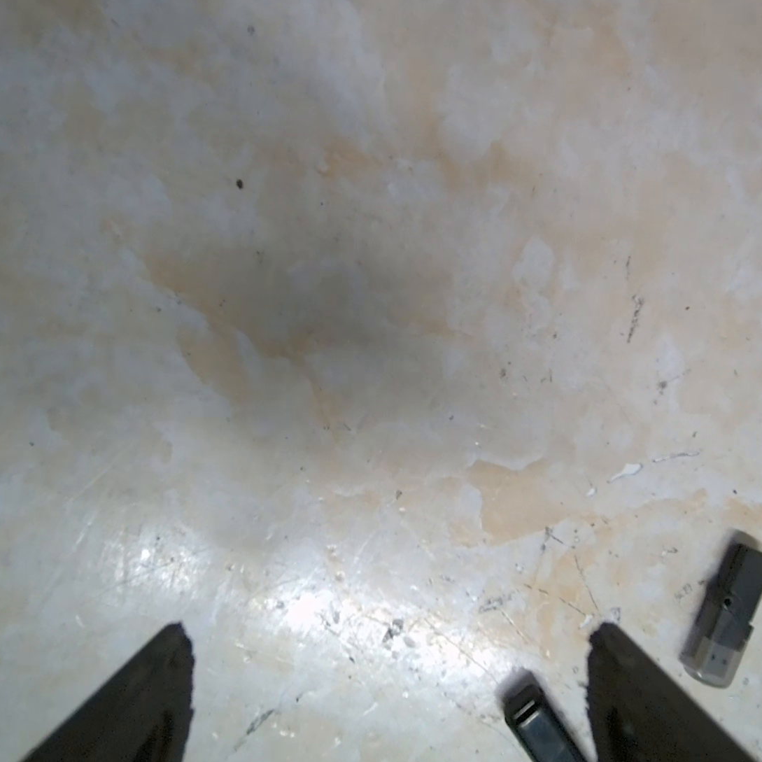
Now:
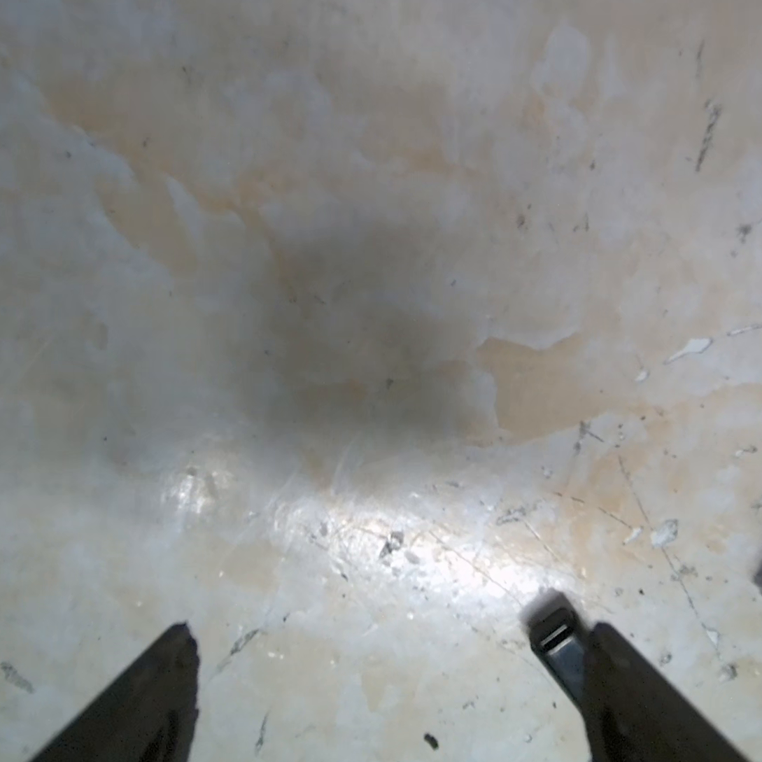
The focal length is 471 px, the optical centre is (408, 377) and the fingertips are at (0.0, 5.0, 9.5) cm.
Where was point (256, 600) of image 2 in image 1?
[274, 682]
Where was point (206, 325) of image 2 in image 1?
[254, 445]
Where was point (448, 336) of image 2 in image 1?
[446, 458]
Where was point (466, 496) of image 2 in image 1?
[455, 588]
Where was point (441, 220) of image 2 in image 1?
[444, 370]
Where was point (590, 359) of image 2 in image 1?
[553, 478]
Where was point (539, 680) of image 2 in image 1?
[511, 751]
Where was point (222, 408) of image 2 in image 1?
[261, 514]
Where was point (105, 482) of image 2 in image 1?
[152, 576]
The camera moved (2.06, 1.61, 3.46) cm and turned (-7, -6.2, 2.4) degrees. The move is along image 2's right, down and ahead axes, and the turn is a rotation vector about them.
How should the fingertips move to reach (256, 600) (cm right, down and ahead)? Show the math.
Match in image 1: (274, 682)
Lens distortion: small
Corrected for the turn = (274, 682) rotated by (7, 6.2, -2.4) degrees = (345, 604)
Disparity in x = 345 - 256 = 89 px
Pixels from centre = 345 - 408 = -63 px
Depth = (focal length * move right - pixels from centre * move ahead) / disparity = (471 * 2.06 - (-63) * 3.46) / 89 = (970.26 - (-217.98)) / 89 = 1188.24 / 89 = 13.4 cm
Right of the camera ~ -4.3 cm
Down from the camera ~ 5.9 cm
From the fingertips = (right, down, depth) - fingertips = (-4.3, 5.9, 13.4) - (0.0, 5.0, 9.5) = (-4.3, 0.9, 3.9) cm
Would the fingertips close on that exact spot? no
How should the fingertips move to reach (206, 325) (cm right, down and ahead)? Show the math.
Match in image 1: (254, 445)
Lens distortion: small
Corrected for the turn = (254, 445) rotated by (7, 6.2, -2.4) degrees = (312, 391)
Disparity in x = 312 - 206 = 106 px
Pixels from centre = 312 - 408 = -96 px
Depth = (focal length * move right - pixels from centre * move ahead) / disparity = (471 * 2.06 - (-96) * 3.46) / 106 = (970.26 - (-332.16)) / 106 = 1302.42 / 106 = 12.3 cm
Right of the camera = (x - centre x) * depth / focal length = (206 - 408) * 12.3 / 471 = -5.3 cm
Down from the camera = (y - centre y) * depth / focal length = (325 - 377) * 12.3 / 471 = -1.4 cm
From the fingertips = (right, down, depth) - fingertips = (-5.3, -1.4, 12.3) - (0.0, 5.0, 9.5) = (-5.3, -6.4, 2.8) cm
Would the fingertips close on that exact spot? no
